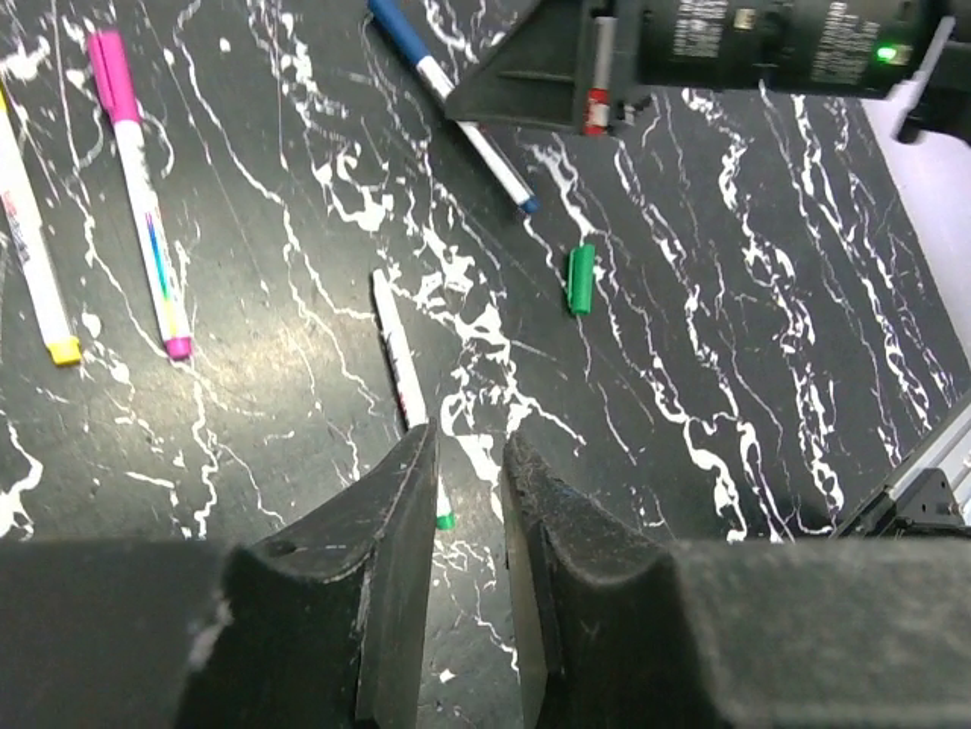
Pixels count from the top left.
**If a cloth is pulled across the picture starting from the left edge, which gets covered first: the pink-ended pen seen at (106, 49) or the blue-ended pen seen at (427, 64)?**
the pink-ended pen

**For someone opposite the camera, to bring the blue-ended pen seen at (427, 64) closer to the pink-ended pen seen at (106, 49), should I say move it to your left or right?**
right

